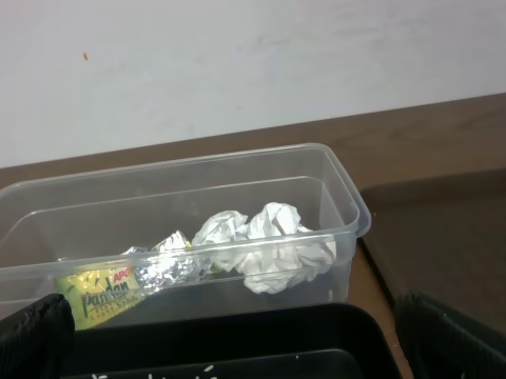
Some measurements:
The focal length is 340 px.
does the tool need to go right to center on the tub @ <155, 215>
No.
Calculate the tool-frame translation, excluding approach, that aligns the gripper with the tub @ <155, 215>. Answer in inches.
Move the gripper 3.1 in to the left and 4.2 in down.
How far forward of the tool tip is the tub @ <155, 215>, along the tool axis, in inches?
9.2 in ahead.
